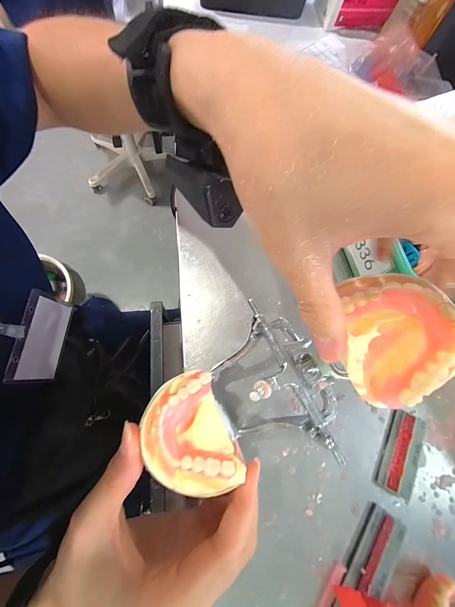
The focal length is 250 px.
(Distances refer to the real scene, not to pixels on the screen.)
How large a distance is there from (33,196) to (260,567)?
149.5 centimetres

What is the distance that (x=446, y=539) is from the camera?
20.9 centimetres

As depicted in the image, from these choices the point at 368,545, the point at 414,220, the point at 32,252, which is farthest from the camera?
the point at 32,252

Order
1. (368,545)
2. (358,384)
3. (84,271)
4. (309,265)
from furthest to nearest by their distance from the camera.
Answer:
(84,271), (368,545), (358,384), (309,265)

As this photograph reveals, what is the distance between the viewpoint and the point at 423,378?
115 millimetres

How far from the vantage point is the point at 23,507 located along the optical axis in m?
0.323

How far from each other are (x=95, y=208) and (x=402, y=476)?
1387 millimetres

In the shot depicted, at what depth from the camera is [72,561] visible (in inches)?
5.40

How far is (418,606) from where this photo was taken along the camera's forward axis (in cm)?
18.8

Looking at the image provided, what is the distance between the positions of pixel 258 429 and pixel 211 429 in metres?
0.040

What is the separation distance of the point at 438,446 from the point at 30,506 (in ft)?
1.565

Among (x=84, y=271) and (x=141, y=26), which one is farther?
(x=84, y=271)

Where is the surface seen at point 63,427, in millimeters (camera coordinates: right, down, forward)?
(-217, 157, 317)

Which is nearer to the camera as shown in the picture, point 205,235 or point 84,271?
point 205,235

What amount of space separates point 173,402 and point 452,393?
0.805ft

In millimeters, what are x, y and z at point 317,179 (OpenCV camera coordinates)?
(29, -42, 82)

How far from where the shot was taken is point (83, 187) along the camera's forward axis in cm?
115.8

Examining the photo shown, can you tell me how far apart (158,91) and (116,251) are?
3.790 ft

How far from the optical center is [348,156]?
7.7 cm

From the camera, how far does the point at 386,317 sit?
0.431ft

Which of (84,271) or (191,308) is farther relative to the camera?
(84,271)

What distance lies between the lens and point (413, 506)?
0.690ft

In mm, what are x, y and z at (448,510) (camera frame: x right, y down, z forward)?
(167, 155, 214)
